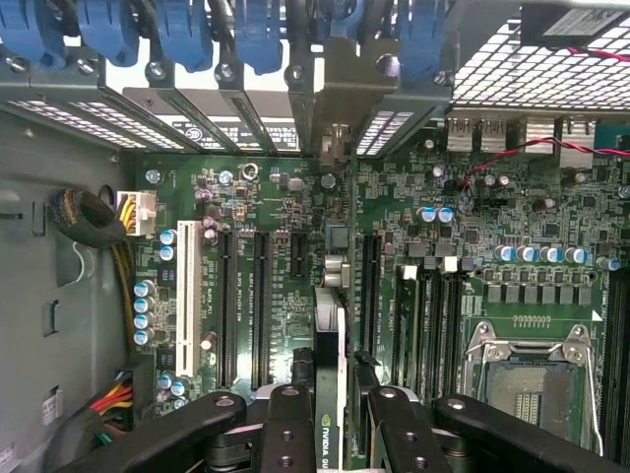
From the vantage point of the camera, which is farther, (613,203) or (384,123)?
(613,203)

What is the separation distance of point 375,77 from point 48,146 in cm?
13.8

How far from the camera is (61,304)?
0.172 meters

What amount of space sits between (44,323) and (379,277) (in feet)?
0.533

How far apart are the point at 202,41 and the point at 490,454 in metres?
0.122

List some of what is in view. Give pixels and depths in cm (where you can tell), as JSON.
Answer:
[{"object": "metal bracket openings", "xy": [335, 109], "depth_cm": 12.5}, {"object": "motherboard", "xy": [256, 187], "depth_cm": 22.1}, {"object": "gpu", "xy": [331, 341]}, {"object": "empty CPU socket", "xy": [535, 379], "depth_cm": 22.3}]

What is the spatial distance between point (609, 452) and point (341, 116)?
250 mm

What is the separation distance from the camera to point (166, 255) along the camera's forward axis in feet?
0.712

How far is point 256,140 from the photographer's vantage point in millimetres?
186

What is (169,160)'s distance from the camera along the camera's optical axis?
221mm

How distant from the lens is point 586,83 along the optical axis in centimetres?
14.7

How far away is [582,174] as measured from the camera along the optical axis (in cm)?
20.7

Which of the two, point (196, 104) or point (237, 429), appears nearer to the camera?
point (237, 429)

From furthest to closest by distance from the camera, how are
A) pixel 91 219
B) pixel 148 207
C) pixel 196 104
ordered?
pixel 148 207
pixel 91 219
pixel 196 104

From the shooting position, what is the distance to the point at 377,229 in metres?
0.222

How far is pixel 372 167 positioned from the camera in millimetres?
221

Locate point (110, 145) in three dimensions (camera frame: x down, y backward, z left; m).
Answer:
(-0.049, -0.197, 0.104)

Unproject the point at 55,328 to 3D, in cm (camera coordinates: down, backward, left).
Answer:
(3.8, -16.7, 11.3)
